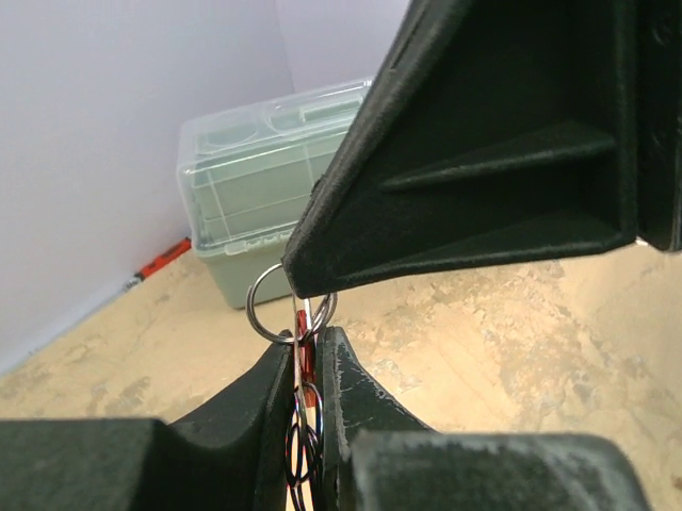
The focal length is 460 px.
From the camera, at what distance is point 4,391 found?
56.5cm

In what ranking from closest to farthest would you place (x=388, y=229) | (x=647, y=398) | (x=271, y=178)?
1. (x=388, y=229)
2. (x=647, y=398)
3. (x=271, y=178)

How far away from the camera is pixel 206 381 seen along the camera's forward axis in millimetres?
527

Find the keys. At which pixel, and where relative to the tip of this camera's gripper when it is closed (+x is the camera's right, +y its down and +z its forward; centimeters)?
(304, 369), offset (-0.1, 0.6, -2.1)

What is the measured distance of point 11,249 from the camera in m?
0.598

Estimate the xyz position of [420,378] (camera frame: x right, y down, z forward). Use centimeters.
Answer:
(8.5, 13.1, 48.7)

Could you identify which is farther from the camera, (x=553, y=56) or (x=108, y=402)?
(x=108, y=402)

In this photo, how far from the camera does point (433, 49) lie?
0.086 m

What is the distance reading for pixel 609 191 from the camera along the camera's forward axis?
0.096 m

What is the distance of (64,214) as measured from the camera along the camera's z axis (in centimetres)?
64.1

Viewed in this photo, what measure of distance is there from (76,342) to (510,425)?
558 millimetres

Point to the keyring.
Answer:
[252,311]

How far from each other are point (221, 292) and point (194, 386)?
0.127 meters

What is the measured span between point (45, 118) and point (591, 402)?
72.1cm

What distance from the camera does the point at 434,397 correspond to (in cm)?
46.5

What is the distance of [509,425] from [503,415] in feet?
0.037

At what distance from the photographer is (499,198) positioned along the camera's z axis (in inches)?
4.20

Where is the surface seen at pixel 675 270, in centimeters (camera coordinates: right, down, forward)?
(40.8, 1.9, 55.5)

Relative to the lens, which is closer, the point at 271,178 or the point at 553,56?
the point at 553,56
